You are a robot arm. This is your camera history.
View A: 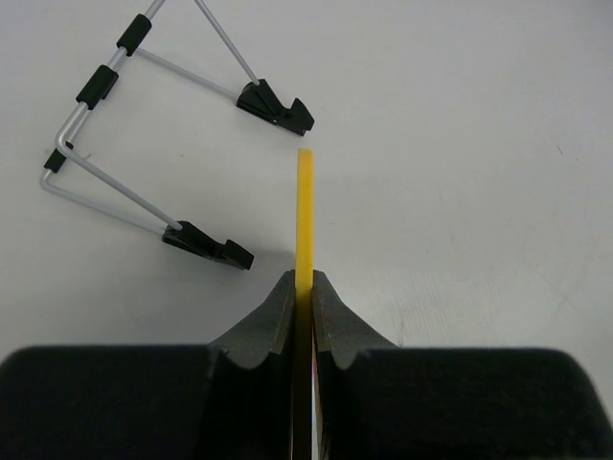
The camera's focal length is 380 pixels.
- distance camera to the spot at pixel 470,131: 44.5 centimetres
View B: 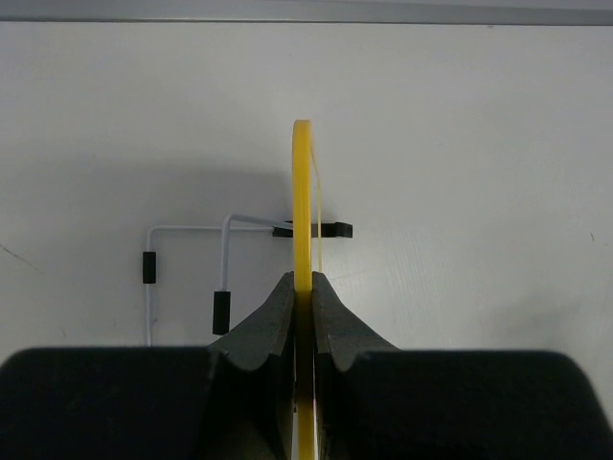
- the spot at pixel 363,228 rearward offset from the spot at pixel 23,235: 9.5 centimetres
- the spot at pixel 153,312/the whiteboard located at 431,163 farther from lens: The whiteboard located at 431,163
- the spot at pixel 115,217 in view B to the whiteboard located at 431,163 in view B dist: 32.0 centimetres
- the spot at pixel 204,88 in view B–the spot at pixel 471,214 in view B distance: 31.3 centimetres
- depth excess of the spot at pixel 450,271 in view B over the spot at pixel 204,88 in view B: 7.7 centimetres
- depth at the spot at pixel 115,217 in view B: 30.8 centimetres
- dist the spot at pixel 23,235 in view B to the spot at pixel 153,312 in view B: 11.4 centimetres
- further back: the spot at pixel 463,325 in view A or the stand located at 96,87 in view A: The spot at pixel 463,325 in view A
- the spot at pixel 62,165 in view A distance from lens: 29.9 centimetres
